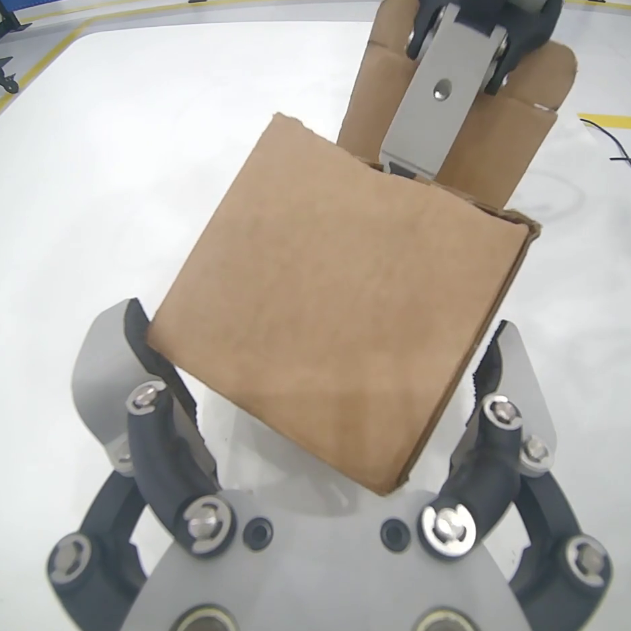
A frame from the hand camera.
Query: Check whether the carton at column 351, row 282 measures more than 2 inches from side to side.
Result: yes
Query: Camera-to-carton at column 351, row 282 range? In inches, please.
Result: The carton at column 351, row 282 lies at roughly 3.8 inches from the camera.
